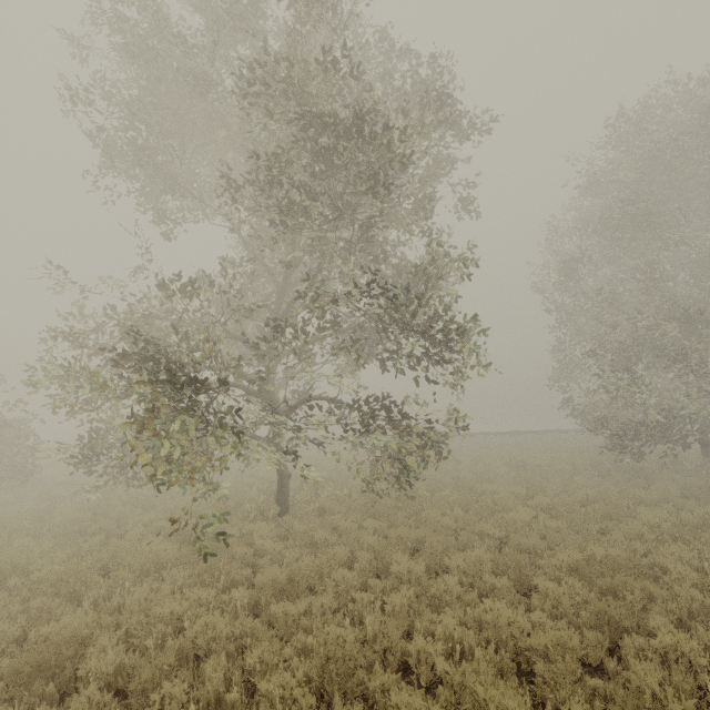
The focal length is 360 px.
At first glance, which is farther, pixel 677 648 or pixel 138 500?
pixel 138 500

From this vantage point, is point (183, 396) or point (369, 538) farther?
point (369, 538)

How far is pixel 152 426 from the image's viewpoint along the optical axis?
5.98 metres

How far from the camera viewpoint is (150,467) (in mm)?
5391

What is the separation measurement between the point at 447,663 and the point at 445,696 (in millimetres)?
323

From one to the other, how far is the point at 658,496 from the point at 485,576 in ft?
28.2

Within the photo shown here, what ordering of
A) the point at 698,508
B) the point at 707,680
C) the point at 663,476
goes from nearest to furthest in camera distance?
the point at 707,680 < the point at 698,508 < the point at 663,476

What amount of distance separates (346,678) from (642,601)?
15.6ft

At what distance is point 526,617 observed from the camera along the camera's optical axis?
229 inches

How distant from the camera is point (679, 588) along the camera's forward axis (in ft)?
19.8

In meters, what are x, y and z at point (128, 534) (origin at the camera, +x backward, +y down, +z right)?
(-9.51, 4.80, -6.08)

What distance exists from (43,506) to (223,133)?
1373 centimetres

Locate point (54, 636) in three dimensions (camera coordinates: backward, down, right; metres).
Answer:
(-4.87, 3.86, -4.12)

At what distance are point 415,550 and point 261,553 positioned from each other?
384cm

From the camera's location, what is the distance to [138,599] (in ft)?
21.7

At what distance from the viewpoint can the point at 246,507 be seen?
37.7 ft

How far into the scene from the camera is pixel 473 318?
20.5ft

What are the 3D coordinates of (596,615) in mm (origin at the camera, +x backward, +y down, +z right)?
(-5734, 4202, 3898)

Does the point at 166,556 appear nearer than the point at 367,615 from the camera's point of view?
No

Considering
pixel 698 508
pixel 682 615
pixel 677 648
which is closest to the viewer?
pixel 677 648

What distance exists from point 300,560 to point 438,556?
3.00 meters

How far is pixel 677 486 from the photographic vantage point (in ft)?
41.7

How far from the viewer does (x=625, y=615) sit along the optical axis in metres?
5.39
